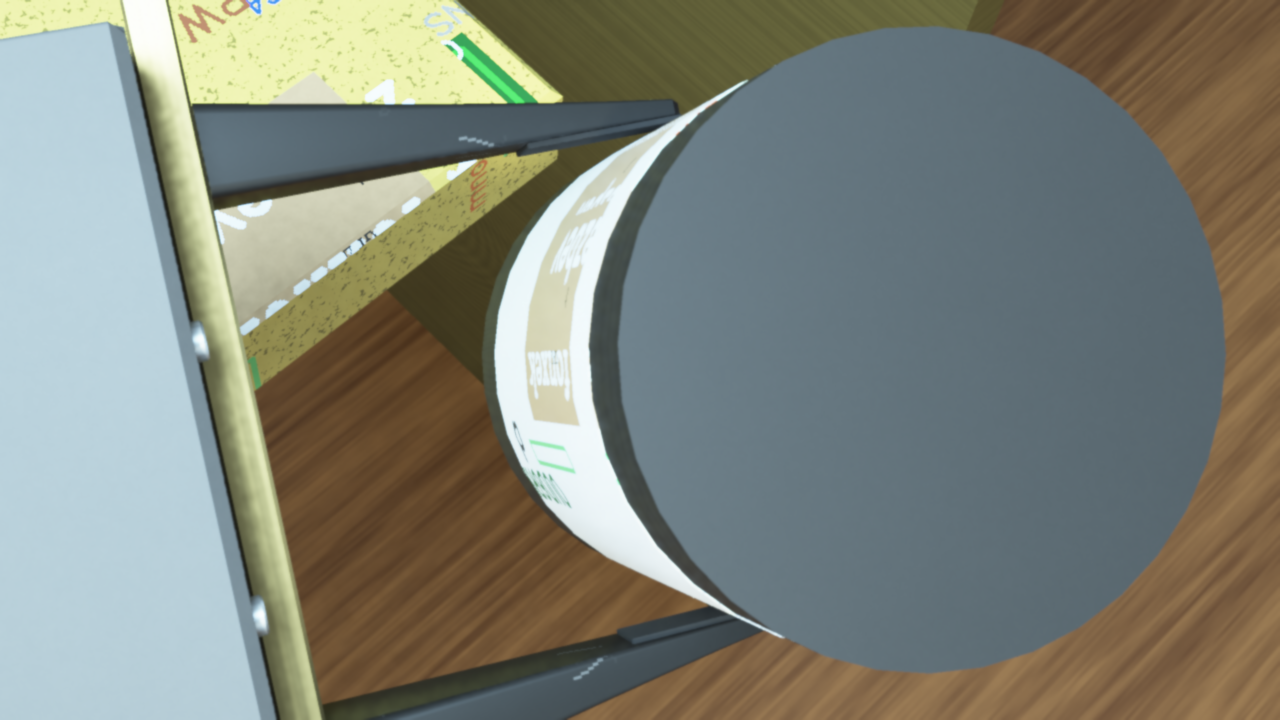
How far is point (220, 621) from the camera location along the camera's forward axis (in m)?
0.216

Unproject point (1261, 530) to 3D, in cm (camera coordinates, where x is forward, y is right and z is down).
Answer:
(117.2, 39.6, 10.9)

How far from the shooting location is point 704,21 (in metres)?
0.705

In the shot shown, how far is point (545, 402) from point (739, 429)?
45mm

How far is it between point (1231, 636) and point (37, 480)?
103.5cm

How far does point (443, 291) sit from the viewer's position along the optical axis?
1.115 metres

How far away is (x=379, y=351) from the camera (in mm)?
1173

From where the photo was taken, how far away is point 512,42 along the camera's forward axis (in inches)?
32.95

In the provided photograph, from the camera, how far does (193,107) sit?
230 millimetres

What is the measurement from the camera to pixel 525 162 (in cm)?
43.2

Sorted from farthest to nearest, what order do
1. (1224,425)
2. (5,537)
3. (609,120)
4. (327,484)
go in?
(1224,425) → (327,484) → (609,120) → (5,537)

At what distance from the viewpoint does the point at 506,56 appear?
1.385ft

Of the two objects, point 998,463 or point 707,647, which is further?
point 707,647

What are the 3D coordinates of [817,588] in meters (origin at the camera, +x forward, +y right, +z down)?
(0.187, 0.018, 0.023)

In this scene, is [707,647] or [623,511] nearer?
[623,511]

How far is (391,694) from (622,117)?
84mm

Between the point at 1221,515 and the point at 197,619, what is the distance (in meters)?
1.050
